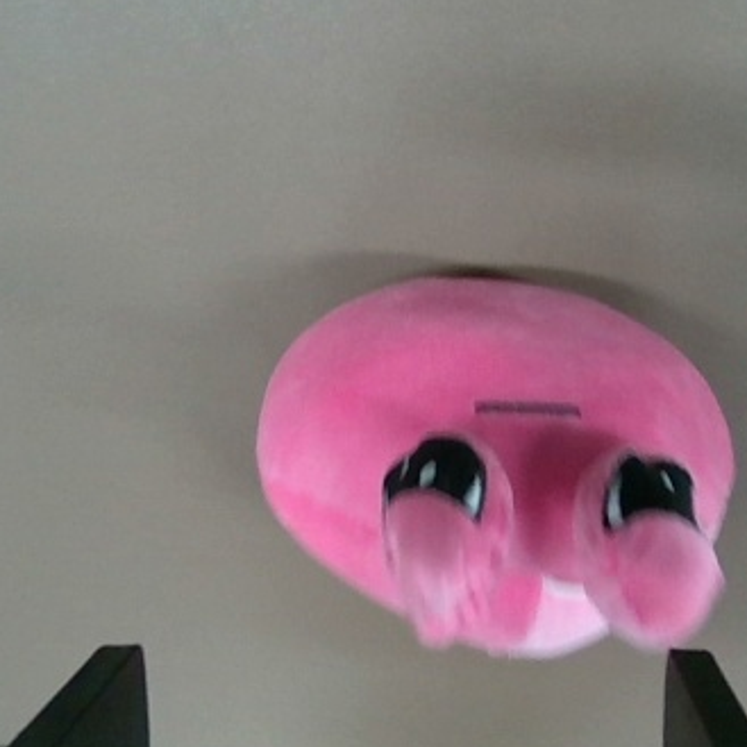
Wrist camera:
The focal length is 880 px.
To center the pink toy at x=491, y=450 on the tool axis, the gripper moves 20 mm right and 27 mm up.
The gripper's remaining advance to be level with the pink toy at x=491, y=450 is 112 mm.
